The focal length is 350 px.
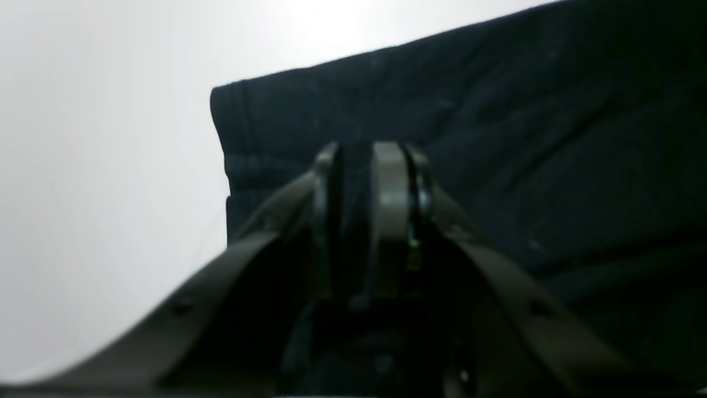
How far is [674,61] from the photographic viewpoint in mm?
149

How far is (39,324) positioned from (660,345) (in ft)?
1.234

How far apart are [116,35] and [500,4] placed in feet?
0.790

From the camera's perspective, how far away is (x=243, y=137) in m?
0.206

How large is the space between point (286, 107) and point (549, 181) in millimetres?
142

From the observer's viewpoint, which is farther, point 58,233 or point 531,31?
point 58,233

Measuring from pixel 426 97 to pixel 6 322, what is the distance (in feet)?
1.108

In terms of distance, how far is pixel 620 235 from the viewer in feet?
0.491

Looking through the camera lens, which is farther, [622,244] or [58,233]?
[58,233]

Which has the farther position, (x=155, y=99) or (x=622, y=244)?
(x=155, y=99)

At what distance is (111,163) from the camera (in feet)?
0.780

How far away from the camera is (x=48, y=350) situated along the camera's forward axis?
250 mm

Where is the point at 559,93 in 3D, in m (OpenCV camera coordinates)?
(0.097, -0.050, 0.160)

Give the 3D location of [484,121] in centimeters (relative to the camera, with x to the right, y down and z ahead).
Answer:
(6.4, -3.8, 17.0)

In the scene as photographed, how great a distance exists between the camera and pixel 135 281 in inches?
9.04

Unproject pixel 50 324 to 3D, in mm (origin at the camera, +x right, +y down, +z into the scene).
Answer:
(-212, 88, 251)

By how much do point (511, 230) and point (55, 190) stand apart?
0.978ft

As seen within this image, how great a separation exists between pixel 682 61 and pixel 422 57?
0.115m

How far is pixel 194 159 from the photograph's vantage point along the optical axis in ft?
0.715

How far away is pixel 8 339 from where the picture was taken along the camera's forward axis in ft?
0.866

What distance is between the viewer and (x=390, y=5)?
18.5 centimetres
